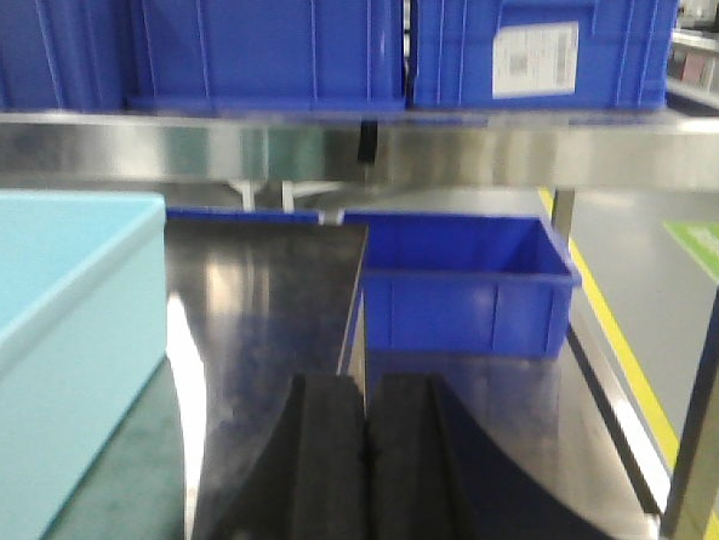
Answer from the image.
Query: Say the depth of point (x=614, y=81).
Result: Close to 70.9 cm.
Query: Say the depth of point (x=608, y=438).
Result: Close to 92.0 cm.
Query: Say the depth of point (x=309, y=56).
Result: Close to 70.7 cm.
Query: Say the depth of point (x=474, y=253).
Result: Close to 133.1 cm.
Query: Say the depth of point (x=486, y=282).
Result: Close to 104.8 cm.
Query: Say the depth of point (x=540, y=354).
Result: Close to 111.1 cm.
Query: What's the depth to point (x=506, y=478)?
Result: Close to 8.4 cm.
